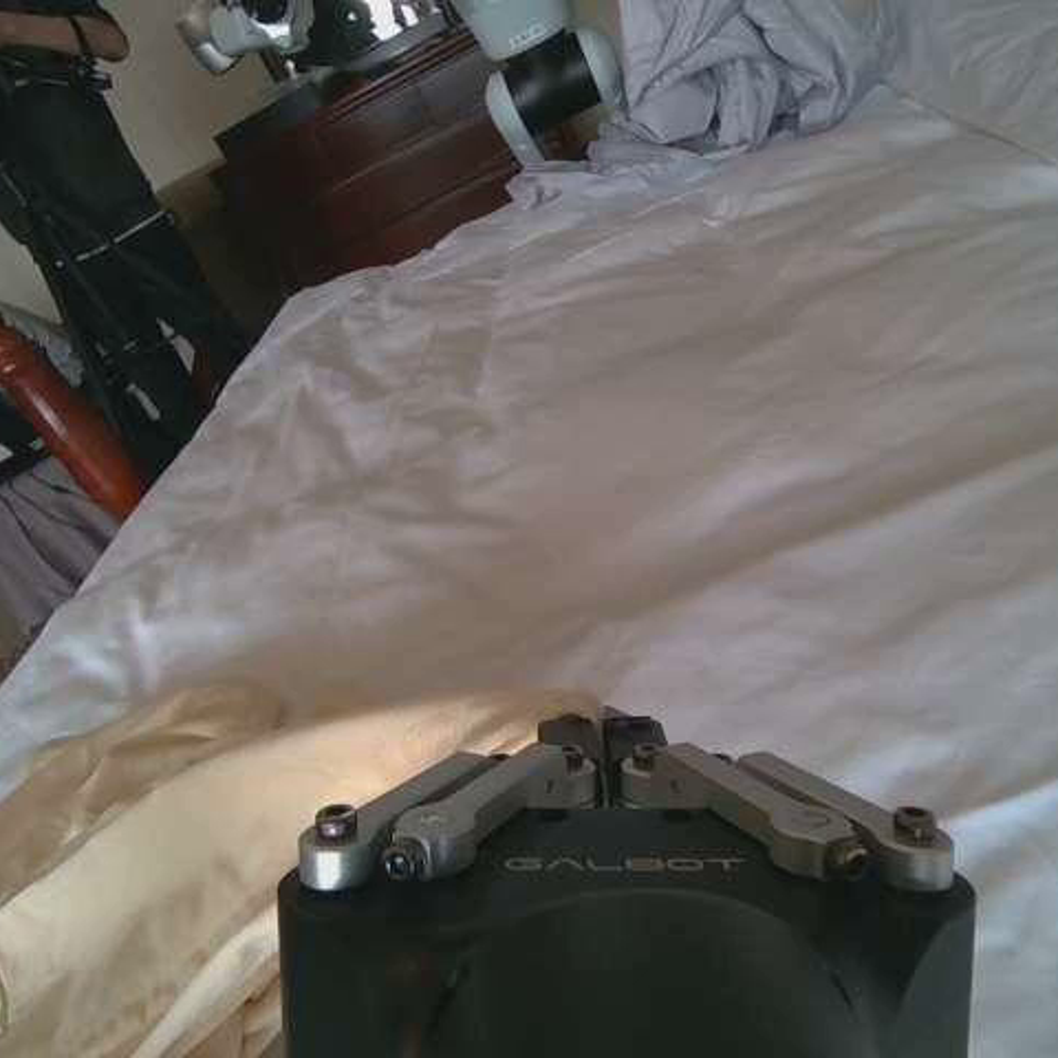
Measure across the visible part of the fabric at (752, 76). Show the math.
Physical size ≈ 35.1 cm
Edge pixels: (624, 76), (878, 76)
Size in pixels = 878 - 624 = 254 px
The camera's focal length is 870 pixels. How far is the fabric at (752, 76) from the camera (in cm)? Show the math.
Depth = focal length * physical size / size in pixels = 870 * 35.1 / 254 = 120.2 cm
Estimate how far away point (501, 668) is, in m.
0.513
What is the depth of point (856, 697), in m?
0.380
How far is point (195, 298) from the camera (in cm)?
212.1
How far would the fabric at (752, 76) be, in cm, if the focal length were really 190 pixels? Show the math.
Depth = focal length * physical size / size in pixels = 190 * 35.1 / 254 = 26.3 cm
